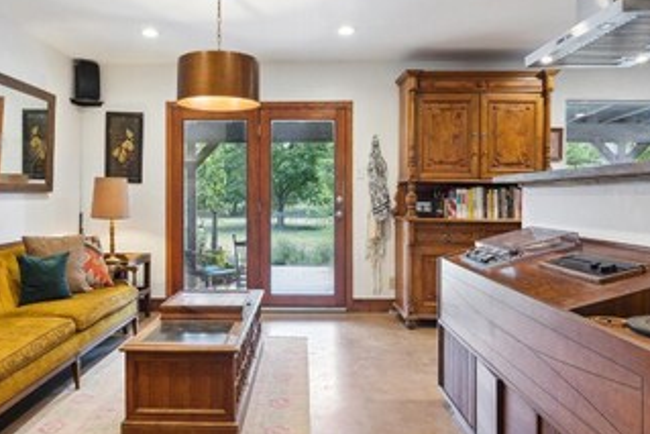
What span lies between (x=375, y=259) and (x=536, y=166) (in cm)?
178

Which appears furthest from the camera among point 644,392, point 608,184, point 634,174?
point 608,184

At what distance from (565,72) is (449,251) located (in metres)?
2.44

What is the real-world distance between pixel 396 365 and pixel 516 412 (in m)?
1.87

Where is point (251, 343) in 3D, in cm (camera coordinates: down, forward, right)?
(85, 360, -51)

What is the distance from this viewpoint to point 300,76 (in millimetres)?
5618

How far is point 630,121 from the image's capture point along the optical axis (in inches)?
254

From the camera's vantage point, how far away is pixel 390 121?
5674 mm

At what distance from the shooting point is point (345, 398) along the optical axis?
331 centimetres

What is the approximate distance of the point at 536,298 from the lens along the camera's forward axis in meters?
1.94

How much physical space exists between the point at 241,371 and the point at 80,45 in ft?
11.7

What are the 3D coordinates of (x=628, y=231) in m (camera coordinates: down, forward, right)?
(0.06, 2.34, 1.23)

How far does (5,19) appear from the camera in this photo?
3965 millimetres

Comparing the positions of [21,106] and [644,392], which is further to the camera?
[21,106]

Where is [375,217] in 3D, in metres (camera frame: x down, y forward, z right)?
(0.00, 5.65, 0.50)

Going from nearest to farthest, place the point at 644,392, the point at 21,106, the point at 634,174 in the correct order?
1. the point at 644,392
2. the point at 634,174
3. the point at 21,106

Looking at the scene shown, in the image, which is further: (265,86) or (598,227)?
(265,86)

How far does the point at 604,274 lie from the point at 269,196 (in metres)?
4.04

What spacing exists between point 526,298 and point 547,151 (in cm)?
372

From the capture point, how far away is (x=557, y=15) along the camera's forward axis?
14.4 ft

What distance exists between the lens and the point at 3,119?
392 centimetres

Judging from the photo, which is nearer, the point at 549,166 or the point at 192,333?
the point at 192,333

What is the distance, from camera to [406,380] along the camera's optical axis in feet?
12.1
